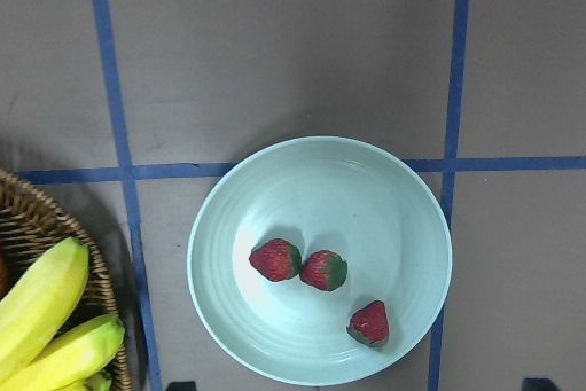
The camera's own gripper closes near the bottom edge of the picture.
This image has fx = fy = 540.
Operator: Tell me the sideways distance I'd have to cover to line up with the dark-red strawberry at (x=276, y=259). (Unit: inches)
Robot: It's 1.9in left.
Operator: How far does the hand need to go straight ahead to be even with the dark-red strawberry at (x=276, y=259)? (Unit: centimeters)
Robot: 22.6cm ahead.
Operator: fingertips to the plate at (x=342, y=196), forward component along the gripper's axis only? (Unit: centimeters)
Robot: Estimated 25.4cm.
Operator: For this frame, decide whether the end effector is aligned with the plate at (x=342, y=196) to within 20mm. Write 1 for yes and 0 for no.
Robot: 0
